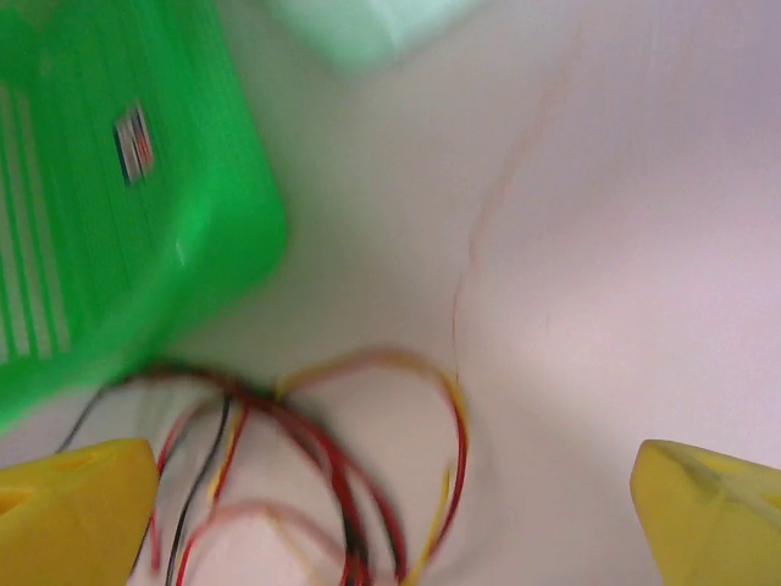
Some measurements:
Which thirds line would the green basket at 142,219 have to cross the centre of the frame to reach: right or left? right
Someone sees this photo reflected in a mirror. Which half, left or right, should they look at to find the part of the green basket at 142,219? right
